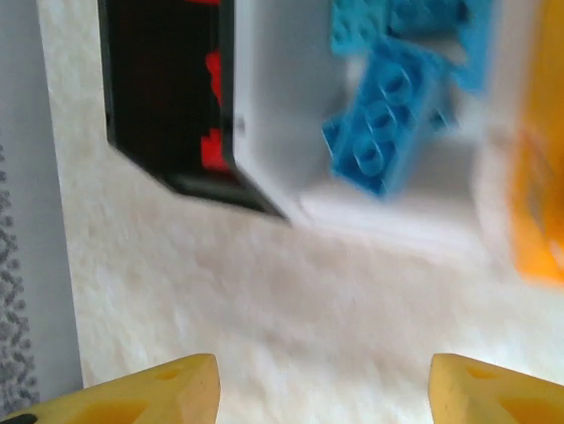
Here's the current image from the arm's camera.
- To approach the red lego seen at (x=213, y=160) from its side facing away from the gripper, should you come in from the left or right, in the camera's view?
= left
- Does moving the red lego seen at (x=213, y=160) a short way to the left in the image take it farther from the light blue lego seen at (x=359, y=4)?
= yes
